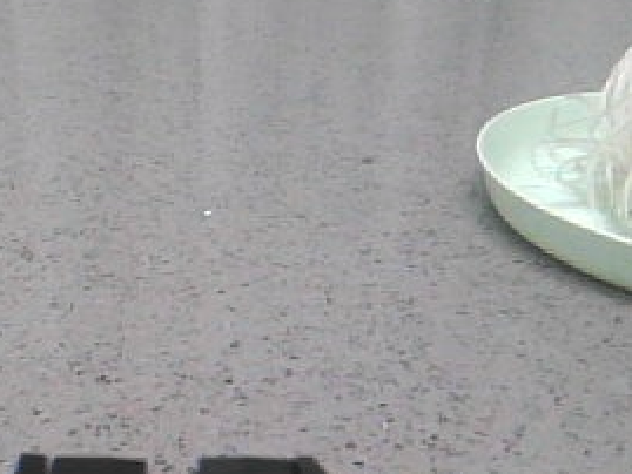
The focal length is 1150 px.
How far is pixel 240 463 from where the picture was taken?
11.0 cm

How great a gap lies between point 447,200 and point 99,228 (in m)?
0.130

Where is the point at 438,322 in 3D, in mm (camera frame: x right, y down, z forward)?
(35, 25, 337)

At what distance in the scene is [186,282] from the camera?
34.7 cm

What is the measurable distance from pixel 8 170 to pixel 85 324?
13.4 centimetres

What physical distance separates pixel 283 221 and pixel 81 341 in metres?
0.111

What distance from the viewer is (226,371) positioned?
0.977 ft

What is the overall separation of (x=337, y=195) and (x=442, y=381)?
0.445 ft

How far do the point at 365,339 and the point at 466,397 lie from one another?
37mm

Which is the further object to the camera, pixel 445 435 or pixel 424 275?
pixel 424 275

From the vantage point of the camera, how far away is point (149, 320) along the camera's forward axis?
32.1cm

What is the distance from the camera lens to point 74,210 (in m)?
0.395

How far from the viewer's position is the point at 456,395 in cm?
29.8

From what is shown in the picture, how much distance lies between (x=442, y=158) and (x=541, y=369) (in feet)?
0.576

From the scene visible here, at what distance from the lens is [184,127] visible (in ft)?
1.622

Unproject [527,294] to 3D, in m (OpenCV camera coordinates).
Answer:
(0.063, 0.018, 0.359)

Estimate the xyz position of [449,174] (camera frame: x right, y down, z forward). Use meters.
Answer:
(0.051, -0.024, 0.459)

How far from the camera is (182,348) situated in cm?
30.8

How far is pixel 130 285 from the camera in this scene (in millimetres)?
344
